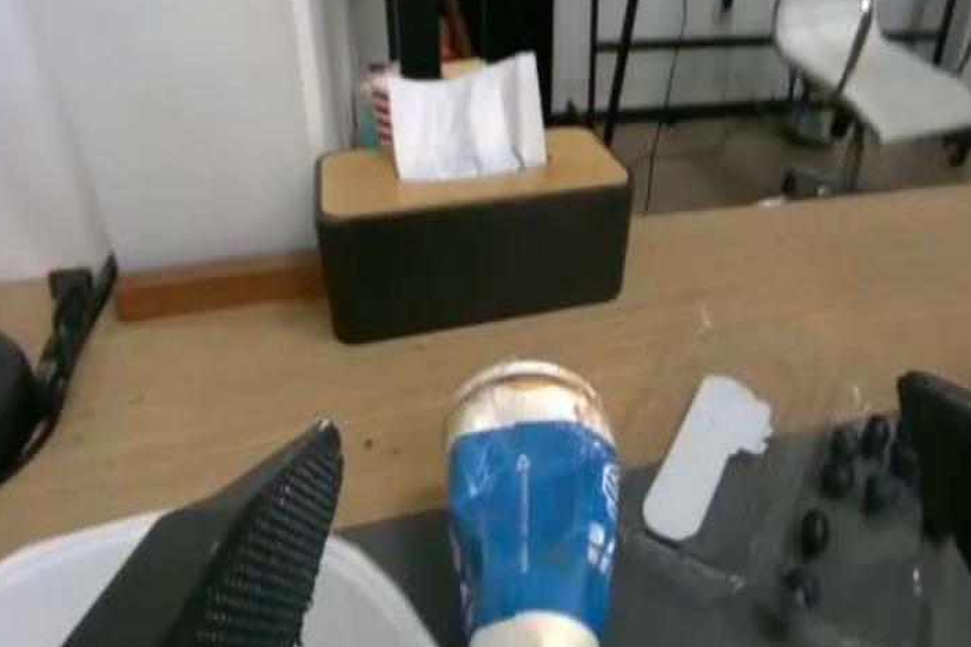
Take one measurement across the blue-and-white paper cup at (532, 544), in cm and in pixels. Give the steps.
Physical span ≈ 7.3 cm
Edge pixels: (450, 544), (618, 544)
Span in pixels = 618 − 450 = 168 px
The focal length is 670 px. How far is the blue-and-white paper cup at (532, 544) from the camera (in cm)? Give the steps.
Depth = focal length × physical span / span in pixels = 670 × 7.3 / 168 = 29.1 cm
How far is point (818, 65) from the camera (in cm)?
186.1
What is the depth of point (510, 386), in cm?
32.3
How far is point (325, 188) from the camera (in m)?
0.46
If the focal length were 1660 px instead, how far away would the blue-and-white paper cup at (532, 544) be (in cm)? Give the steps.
Depth = focal length × physical span / span in pixels = 1660 × 7.3 / 168 = 72.1 cm
